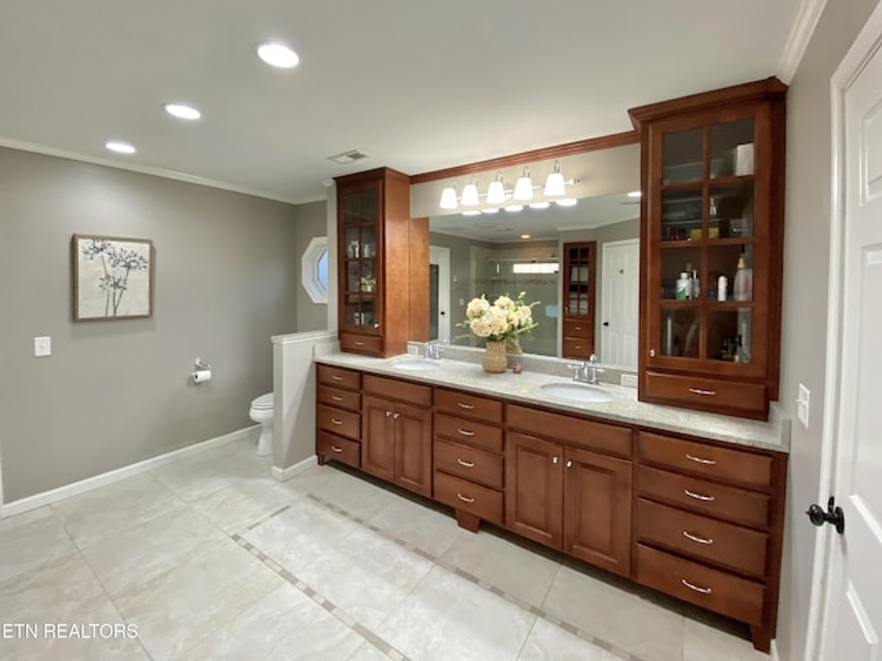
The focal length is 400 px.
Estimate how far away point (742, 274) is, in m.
1.865
